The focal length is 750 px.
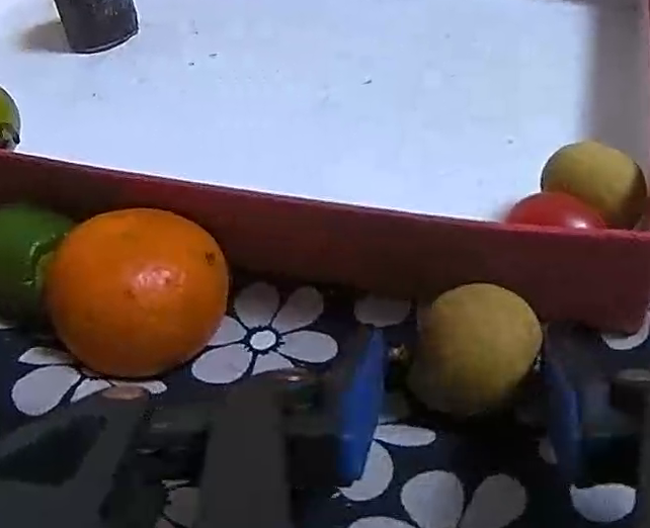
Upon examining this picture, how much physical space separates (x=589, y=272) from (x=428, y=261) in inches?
1.46

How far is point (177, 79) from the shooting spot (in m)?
0.282

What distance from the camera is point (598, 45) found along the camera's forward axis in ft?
0.899

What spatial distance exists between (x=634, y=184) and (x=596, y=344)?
4.4cm

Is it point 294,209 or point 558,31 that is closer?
point 294,209

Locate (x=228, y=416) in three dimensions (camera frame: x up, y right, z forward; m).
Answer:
(-0.018, -0.012, 0.090)

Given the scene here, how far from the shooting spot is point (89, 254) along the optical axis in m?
0.166

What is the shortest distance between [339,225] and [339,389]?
0.072 m

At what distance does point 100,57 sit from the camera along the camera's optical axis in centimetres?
30.4

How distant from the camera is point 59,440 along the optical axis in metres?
0.084

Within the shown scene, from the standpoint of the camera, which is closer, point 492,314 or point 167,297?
point 492,314

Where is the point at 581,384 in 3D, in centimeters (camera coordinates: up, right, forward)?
(-1.8, 3.6, 10.4)

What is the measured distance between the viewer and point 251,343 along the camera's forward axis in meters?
0.188

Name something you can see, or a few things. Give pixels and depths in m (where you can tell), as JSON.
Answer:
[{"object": "red tray", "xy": [321, 232], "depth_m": 0.176}, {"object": "orange", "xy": [141, 292], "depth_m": 0.162}, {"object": "red tomato", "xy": [554, 213]}, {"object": "small tan round fruit", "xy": [475, 348], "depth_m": 0.138}]

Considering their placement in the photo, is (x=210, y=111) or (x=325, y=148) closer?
(x=325, y=148)

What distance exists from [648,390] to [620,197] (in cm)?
10.3

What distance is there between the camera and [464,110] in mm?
249

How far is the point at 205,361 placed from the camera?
0.183 meters
